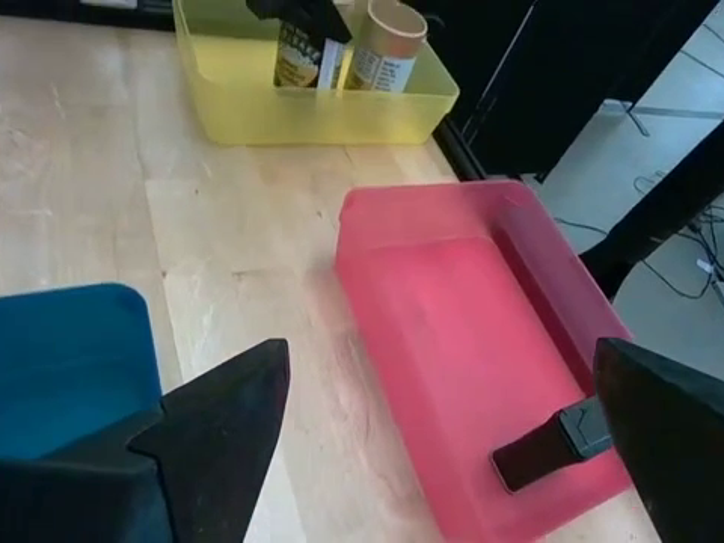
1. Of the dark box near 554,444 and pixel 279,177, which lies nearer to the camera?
the dark box near 554,444
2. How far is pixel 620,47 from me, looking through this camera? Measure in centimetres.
153.7 cm
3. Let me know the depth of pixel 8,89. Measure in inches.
16.3 in
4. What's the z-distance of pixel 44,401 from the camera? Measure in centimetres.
28.9 cm
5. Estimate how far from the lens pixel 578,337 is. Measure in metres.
0.400 m
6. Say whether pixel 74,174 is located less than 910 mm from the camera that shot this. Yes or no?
yes
